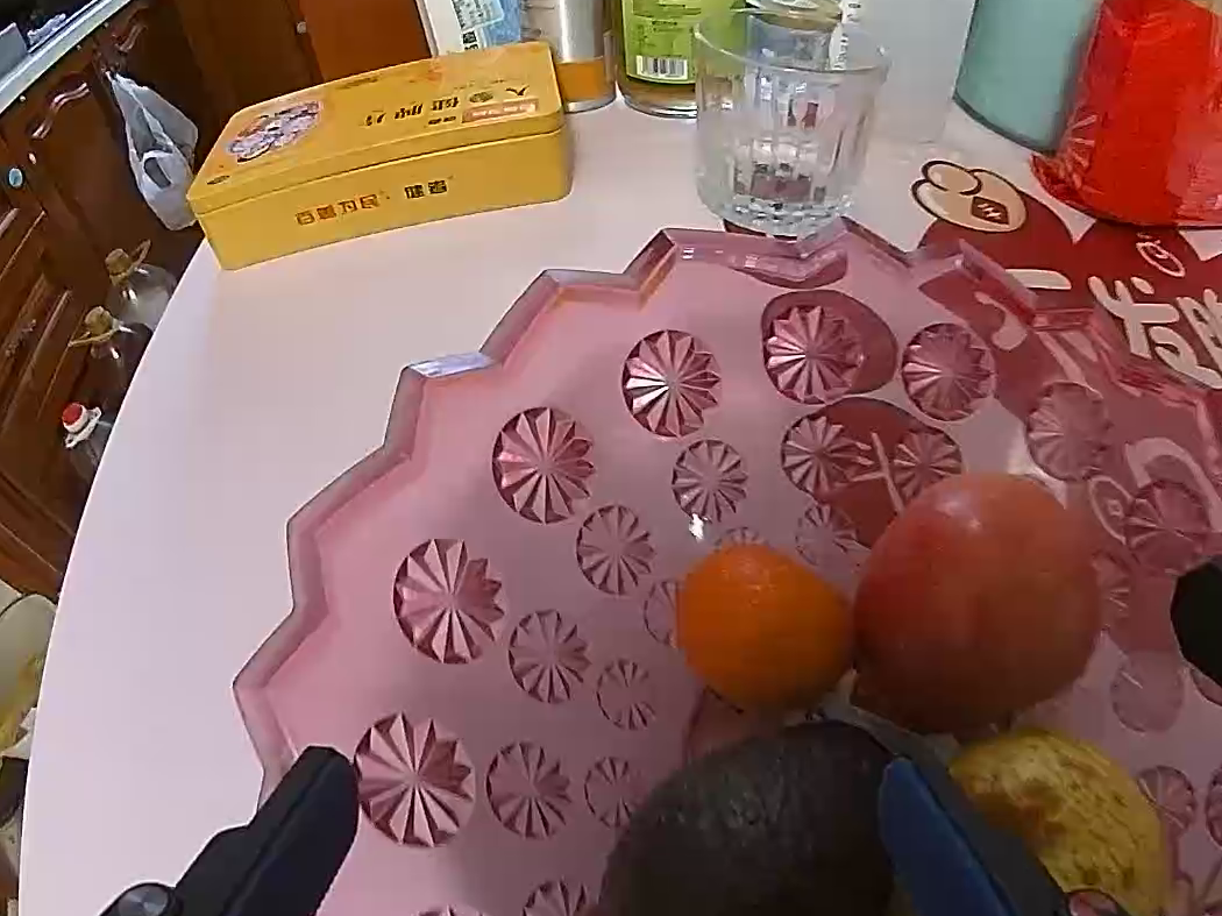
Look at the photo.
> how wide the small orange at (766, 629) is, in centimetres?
Approximately 4.3 cm.
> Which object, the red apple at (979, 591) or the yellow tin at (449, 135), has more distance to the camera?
The yellow tin.
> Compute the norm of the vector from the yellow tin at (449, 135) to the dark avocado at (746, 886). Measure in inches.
Approximately 11.9 in.
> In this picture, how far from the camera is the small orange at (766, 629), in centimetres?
Approximately 16.0 cm.
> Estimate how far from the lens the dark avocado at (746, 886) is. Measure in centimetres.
Approximately 11.8 cm.
